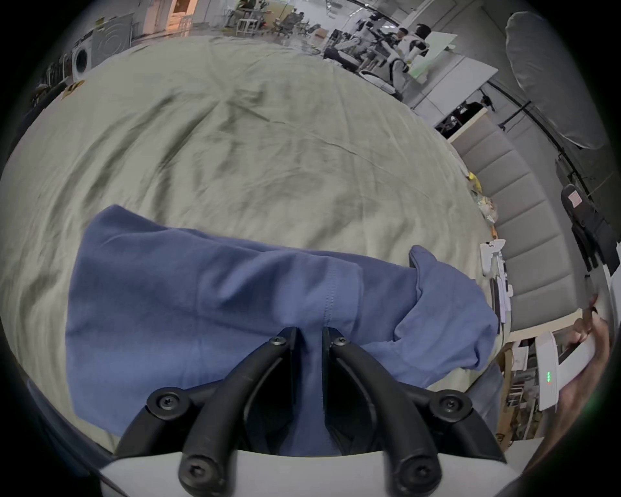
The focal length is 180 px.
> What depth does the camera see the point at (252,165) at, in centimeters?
15.2 centimeters.
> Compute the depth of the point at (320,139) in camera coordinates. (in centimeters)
20.8 centimeters.
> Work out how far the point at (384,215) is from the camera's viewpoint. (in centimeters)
20.4 centimeters.
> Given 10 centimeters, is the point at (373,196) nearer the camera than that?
No.
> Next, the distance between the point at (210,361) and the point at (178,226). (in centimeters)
9.2 centimeters.
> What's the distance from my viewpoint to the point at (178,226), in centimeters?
10.8 centimeters.
